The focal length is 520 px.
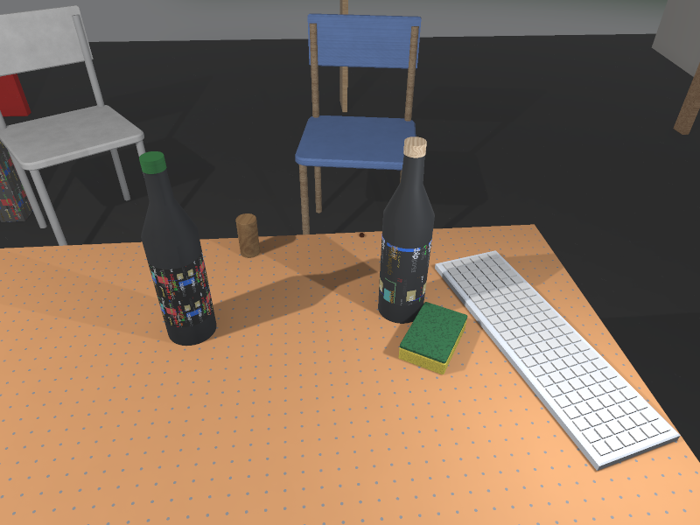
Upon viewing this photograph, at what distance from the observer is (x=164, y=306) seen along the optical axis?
0.77 m

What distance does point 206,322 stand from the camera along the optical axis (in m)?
0.80

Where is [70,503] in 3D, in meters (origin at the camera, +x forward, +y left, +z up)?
(0.606, 0.325, -0.281)

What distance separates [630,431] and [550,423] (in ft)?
0.32

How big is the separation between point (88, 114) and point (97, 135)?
242 millimetres

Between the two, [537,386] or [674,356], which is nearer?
[537,386]

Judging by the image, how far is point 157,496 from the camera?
0.61m

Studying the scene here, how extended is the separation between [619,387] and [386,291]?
35.8 centimetres

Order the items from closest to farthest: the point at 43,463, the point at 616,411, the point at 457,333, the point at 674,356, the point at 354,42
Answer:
the point at 43,463 → the point at 616,411 → the point at 457,333 → the point at 674,356 → the point at 354,42

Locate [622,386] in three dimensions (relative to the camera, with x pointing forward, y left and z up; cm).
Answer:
(73.1, -38.3, -17.4)

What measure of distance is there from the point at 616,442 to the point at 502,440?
0.14 metres

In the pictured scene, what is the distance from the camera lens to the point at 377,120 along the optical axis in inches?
84.06

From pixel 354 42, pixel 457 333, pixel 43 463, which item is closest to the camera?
pixel 43 463

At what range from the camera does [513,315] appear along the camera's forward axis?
84.6 centimetres

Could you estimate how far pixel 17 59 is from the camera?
196.3 cm

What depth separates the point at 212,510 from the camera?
60.1cm

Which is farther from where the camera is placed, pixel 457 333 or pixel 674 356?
pixel 674 356

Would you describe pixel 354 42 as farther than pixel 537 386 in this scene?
Yes

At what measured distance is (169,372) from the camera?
76.5 centimetres

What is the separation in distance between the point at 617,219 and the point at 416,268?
1993 mm

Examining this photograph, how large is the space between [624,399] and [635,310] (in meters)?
1.37

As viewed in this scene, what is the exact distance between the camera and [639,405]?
0.70 meters

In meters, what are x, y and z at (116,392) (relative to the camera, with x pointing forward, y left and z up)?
(0.735, 0.329, -0.183)
